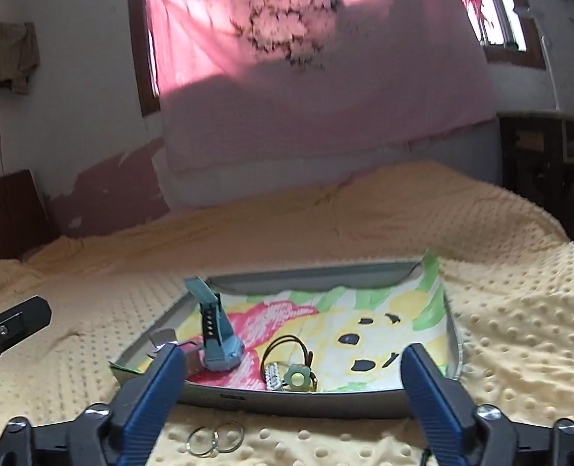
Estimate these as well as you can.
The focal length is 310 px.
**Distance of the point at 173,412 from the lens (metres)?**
Approx. 0.248 metres.

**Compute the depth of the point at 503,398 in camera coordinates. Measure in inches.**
Approx. 7.2 inches.

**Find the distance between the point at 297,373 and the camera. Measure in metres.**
Approx. 0.257 metres.

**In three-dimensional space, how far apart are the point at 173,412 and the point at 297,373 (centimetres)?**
Approx. 12.7 centimetres.

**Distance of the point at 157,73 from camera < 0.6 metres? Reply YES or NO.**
NO.

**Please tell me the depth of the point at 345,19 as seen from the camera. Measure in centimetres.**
Approx. 98.7 centimetres.

